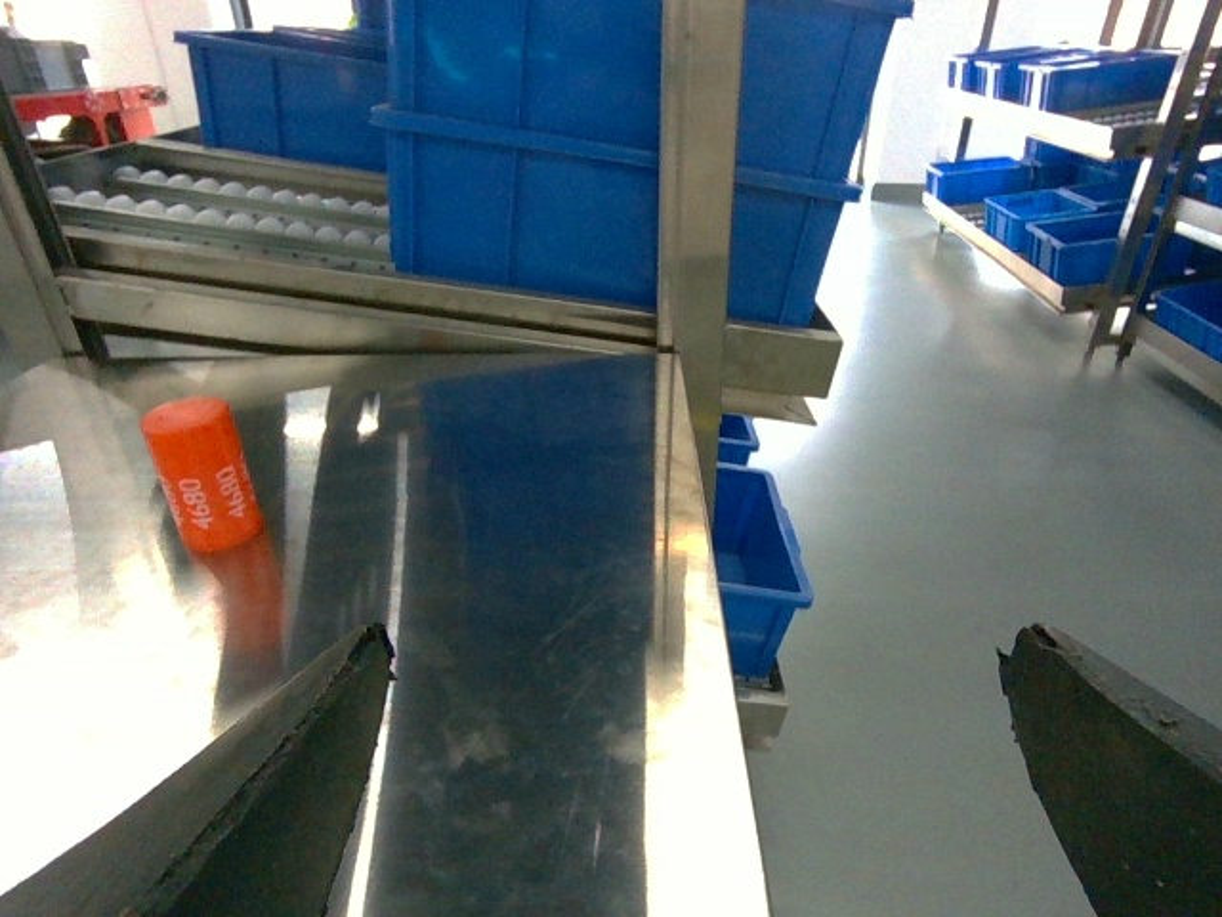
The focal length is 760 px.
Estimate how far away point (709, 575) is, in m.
0.44
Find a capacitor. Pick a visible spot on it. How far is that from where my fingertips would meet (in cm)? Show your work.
Where the fingertips would meet: pixel (691, 644), depth ≈ 10.1 cm
Capacitor: pixel (203, 476), depth ≈ 43.9 cm
Forward = object depth - fingertip depth = 43.9 - 10.1 = 33.8 cm
Right of the fingertips ≈ -25.3 cm
Down from the fingertips ≈ -2.0 cm
Distance = √(forward² + right² + down²) = √(33.8² + (-25.3)² + (-2.0)²) = 42.3 cm
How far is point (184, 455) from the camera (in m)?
0.43
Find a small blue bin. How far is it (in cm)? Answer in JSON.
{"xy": [755, 543], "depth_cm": 133.5}
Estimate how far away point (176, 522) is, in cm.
48.7
